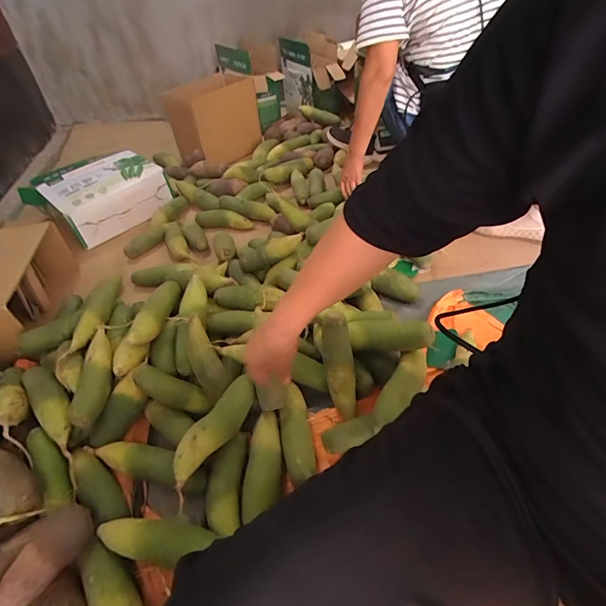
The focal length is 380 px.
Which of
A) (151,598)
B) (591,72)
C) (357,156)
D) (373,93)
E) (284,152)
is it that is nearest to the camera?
(591,72)

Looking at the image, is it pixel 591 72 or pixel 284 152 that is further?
pixel 284 152

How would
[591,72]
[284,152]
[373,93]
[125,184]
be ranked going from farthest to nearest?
[284,152] → [125,184] → [373,93] → [591,72]

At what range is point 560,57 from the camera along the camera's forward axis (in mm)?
164

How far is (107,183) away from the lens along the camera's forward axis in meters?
1.276

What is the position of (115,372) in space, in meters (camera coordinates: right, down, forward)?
(-0.362, 0.134, 0.730)

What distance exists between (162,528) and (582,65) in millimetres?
670

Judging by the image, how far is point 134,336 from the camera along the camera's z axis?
73.5cm

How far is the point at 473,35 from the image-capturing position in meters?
0.966

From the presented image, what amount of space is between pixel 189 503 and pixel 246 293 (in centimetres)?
42.7

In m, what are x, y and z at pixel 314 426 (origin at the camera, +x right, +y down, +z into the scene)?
(0.021, 0.238, 0.727)

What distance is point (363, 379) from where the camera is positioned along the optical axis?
0.751m

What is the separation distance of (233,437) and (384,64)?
1005 millimetres

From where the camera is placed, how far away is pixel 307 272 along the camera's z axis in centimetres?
42.4

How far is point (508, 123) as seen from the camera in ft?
0.650

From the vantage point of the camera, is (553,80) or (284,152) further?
(284,152)

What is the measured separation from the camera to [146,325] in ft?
2.462

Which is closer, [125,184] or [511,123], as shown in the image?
[511,123]

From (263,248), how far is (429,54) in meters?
0.677

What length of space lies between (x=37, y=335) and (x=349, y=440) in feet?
2.281

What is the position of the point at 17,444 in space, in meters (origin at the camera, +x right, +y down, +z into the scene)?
(-0.481, 0.238, 0.635)

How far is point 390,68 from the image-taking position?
3.358ft

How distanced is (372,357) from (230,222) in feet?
2.541
